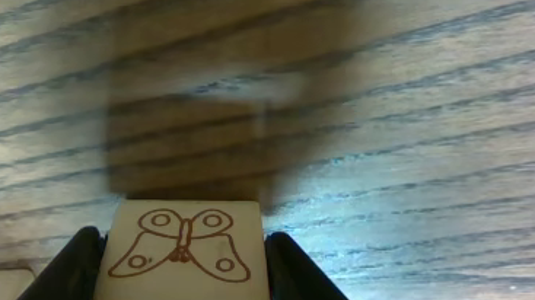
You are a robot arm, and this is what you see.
### From the camera, how far is the butterfly block @ [181, 294]? A rough figure will do.
I'd say 3 inches.

